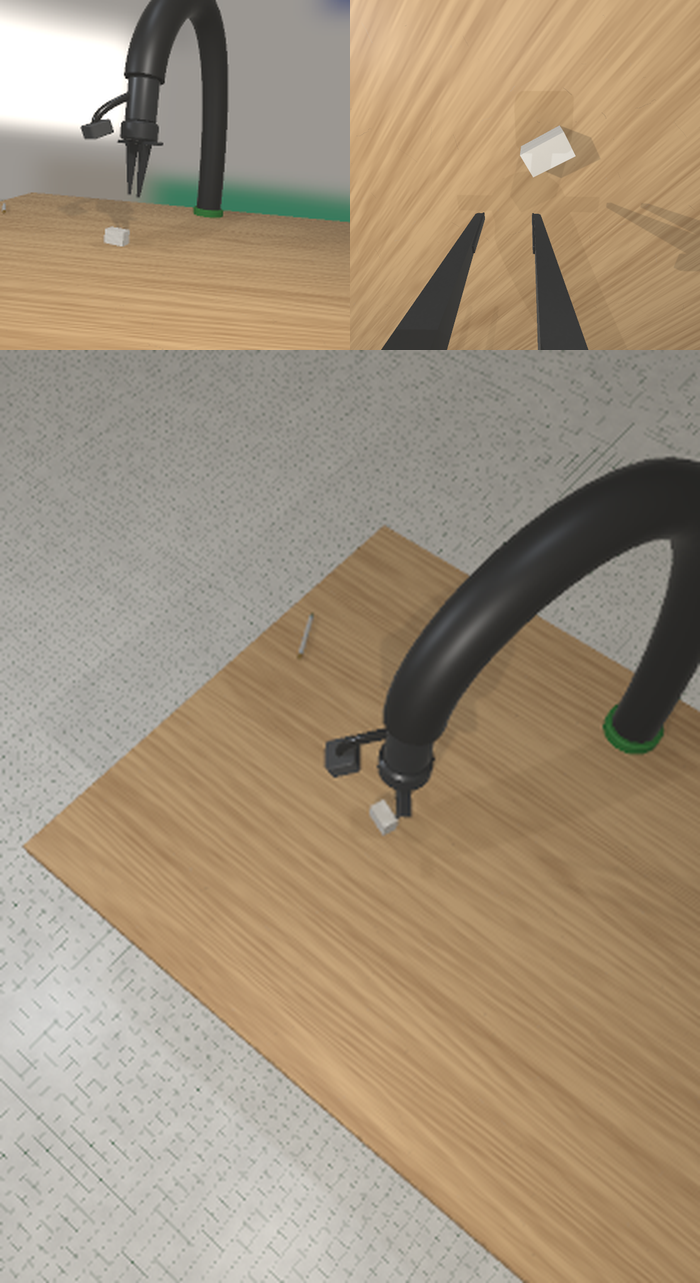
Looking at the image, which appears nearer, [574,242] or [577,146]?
[577,146]

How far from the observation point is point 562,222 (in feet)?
0.761

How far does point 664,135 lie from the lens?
0.628 feet

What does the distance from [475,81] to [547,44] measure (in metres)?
0.063

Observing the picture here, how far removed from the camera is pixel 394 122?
19.1 centimetres

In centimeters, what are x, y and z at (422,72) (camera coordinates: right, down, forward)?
(-8.4, -8.3, 17.4)

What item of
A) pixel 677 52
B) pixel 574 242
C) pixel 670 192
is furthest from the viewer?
pixel 574 242

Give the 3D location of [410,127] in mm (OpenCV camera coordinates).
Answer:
(-103, -43, 193)

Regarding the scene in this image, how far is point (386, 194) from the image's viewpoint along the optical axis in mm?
222

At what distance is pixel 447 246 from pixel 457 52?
20.1 centimetres

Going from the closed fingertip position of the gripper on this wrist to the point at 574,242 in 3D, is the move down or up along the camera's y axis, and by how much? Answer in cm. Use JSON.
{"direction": "down", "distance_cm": 5.4}

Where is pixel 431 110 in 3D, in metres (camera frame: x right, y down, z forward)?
(-0.082, -0.056, 0.186)

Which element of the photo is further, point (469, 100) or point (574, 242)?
point (574, 242)

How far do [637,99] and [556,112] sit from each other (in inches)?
2.71

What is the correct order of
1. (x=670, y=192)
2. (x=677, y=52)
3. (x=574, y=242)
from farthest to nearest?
1. (x=574, y=242)
2. (x=670, y=192)
3. (x=677, y=52)

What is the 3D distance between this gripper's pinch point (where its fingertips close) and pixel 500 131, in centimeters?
9.8

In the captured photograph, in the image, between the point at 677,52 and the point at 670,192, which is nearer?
the point at 677,52

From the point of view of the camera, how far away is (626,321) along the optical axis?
11.74 inches

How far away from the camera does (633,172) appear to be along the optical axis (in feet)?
0.678

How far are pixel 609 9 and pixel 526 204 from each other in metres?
0.175

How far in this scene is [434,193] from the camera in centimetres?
22.0

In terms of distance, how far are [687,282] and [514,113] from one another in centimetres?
29.2

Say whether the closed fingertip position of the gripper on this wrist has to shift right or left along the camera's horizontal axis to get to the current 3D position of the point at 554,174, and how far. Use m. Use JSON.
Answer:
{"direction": "right", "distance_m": 0.038}

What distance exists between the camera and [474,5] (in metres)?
0.156

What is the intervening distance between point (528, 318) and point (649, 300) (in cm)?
16.3

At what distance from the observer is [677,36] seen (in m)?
0.161

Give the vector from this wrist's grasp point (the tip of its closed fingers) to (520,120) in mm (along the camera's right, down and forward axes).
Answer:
(5, -71, 70)
